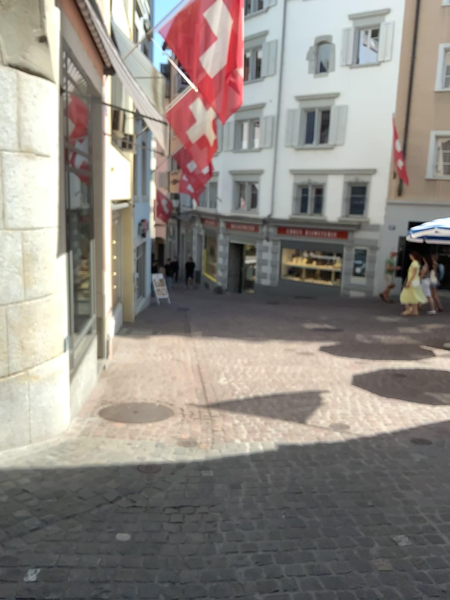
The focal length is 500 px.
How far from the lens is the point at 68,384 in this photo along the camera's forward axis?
4.25m

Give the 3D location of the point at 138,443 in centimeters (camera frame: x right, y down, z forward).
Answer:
(-69, 114, 398)

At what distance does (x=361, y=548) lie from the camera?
2.58 m

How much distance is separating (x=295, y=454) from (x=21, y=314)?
2.26 meters

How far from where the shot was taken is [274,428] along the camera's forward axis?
4418 mm

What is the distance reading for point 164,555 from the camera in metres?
2.50

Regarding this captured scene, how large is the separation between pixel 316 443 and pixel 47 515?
7.10ft

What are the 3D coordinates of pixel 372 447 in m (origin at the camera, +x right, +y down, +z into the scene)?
(1.16, 1.18, 4.00)

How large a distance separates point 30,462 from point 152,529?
3.88 ft

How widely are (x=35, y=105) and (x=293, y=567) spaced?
10.6ft

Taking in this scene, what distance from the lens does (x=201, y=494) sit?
3.16 m

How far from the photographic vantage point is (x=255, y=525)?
9.19 feet

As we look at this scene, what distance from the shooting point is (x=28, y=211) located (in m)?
3.55

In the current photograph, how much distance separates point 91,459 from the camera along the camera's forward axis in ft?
11.8

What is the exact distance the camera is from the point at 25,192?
11.5 feet

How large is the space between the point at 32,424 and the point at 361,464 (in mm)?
2429

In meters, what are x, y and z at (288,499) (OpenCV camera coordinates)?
(0.38, 1.24, 3.11)

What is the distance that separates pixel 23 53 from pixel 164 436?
2967 mm
